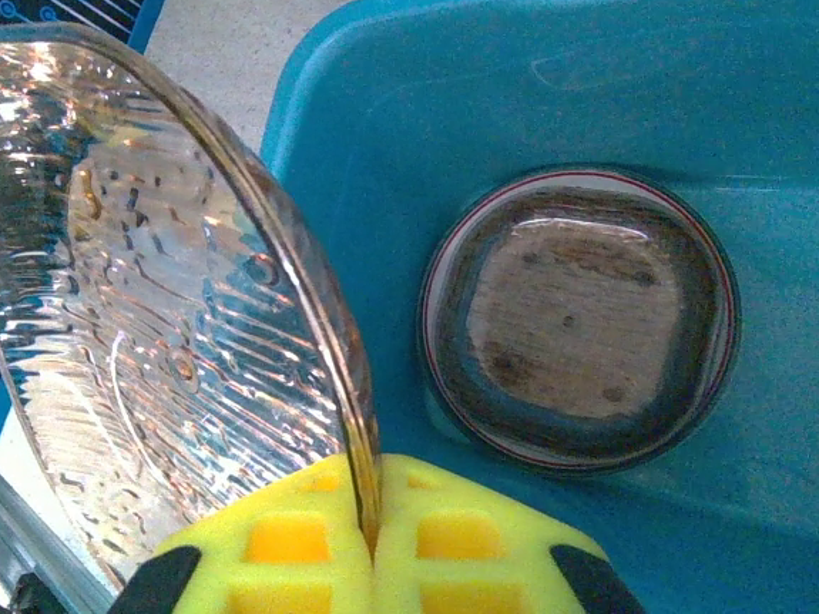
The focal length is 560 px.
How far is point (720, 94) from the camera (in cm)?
24.1
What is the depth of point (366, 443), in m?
0.075
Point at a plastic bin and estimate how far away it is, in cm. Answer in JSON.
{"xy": [658, 59], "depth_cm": 22.7}
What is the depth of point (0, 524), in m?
0.624
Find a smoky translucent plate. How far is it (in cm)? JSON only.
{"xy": [583, 308], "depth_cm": 31.1}
